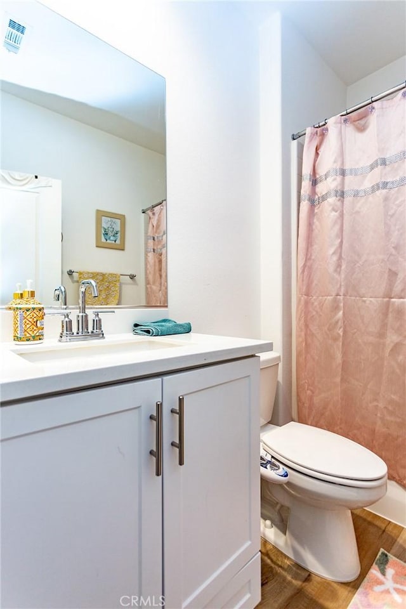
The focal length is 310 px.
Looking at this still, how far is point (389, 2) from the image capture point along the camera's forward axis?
1.56 m

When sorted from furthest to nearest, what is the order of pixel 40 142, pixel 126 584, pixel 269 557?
pixel 269 557 > pixel 40 142 > pixel 126 584

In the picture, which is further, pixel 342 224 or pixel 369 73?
pixel 369 73

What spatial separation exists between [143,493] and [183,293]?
2.78 feet

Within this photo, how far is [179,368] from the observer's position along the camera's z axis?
729 mm

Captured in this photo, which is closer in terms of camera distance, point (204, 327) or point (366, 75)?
point (204, 327)

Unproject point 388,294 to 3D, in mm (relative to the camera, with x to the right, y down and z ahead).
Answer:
(841, -45, 1427)

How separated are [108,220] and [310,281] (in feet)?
3.48

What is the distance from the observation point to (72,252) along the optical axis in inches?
43.6

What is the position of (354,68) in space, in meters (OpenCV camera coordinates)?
(0.98, -1.51, 2.02)

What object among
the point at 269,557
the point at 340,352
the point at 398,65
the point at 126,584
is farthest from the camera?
the point at 398,65

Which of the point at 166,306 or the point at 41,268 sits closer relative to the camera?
the point at 41,268

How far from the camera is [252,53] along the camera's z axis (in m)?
1.70

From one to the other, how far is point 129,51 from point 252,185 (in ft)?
2.66

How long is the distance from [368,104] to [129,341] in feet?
5.04

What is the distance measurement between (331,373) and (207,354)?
3.47 feet

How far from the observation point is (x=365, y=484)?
1026 mm

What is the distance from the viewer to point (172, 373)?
0.73 meters

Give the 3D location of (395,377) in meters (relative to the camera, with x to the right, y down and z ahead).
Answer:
(0.86, 0.33, 1.41)

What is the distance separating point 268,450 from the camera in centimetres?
124

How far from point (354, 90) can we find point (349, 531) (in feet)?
8.44

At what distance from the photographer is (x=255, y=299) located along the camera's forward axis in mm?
1728

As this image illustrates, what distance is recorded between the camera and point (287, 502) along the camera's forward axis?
124 centimetres
